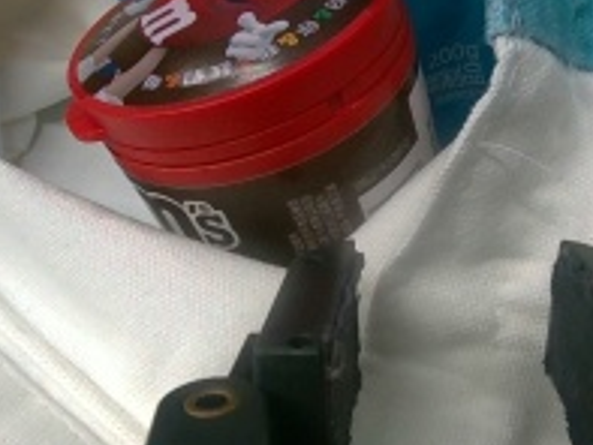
(1) Which one is closer up, the spot at x=164, y=7 or the spot at x=272, y=227?
Solution: The spot at x=272, y=227.
(2) does the spot at x=25, y=91 exceed 20 cm in distance from the camera
(Y/N)
Solution: Y.
(3) Which one is more distant from the lens: the spot at x=425, y=25 or the spot at x=242, y=34?
Solution: The spot at x=425, y=25.
